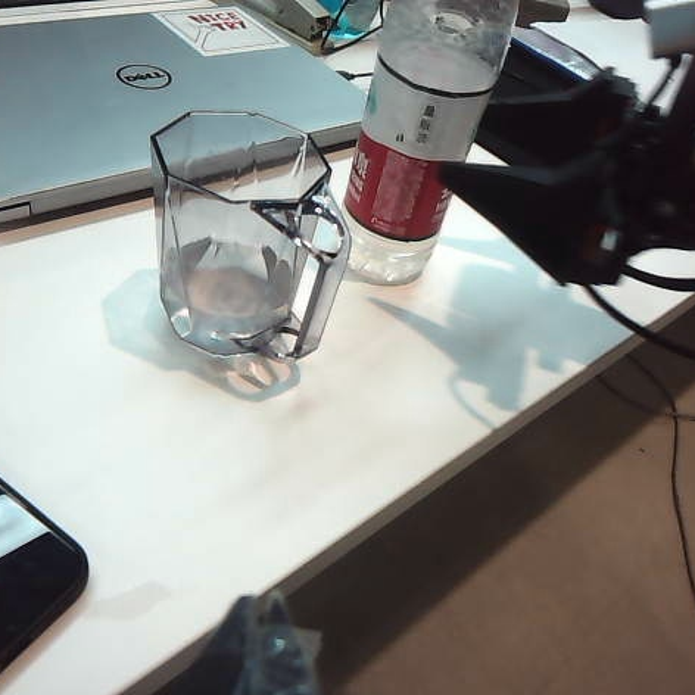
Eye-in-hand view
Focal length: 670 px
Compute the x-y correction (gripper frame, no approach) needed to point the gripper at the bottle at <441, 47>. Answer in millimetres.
Move 63 millimetres right and 52 millimetres up.
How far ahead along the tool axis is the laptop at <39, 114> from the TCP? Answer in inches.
Estimated 15.8 inches.
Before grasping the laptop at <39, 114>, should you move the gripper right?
No.
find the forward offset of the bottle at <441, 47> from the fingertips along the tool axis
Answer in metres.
About 0.297 metres.
